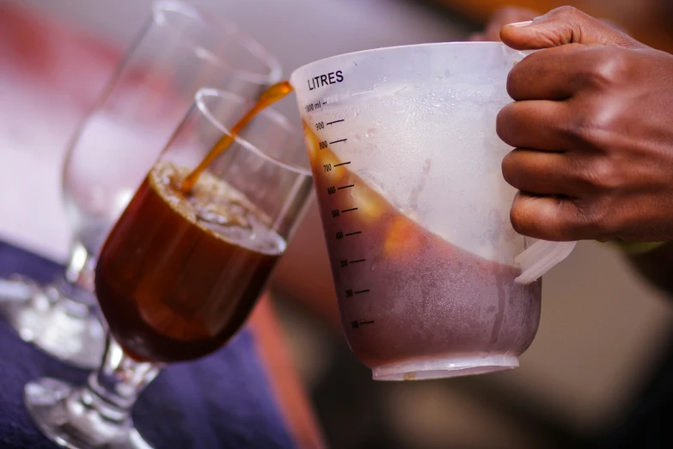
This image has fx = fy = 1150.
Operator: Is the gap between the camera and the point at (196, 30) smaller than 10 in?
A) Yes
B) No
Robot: B) No
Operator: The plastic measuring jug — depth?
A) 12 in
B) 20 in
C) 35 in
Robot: B) 20 in
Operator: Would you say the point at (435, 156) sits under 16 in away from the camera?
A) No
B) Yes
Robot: A) No
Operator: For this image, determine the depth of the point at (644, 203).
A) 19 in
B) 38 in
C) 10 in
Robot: A) 19 in
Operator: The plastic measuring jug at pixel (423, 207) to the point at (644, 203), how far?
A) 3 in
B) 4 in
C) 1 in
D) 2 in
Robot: B) 4 in
